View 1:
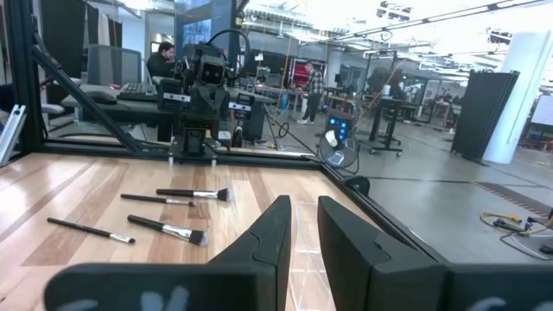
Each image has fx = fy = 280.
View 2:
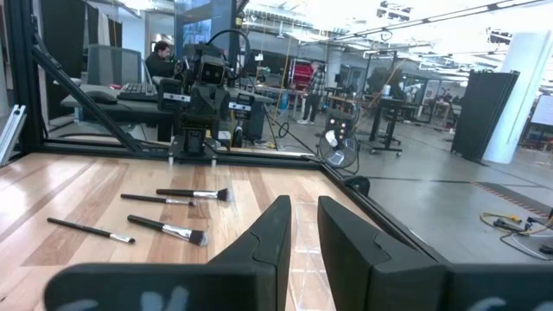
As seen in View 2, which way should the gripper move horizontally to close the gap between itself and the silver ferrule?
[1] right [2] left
2
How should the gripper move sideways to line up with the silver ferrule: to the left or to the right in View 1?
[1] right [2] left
2
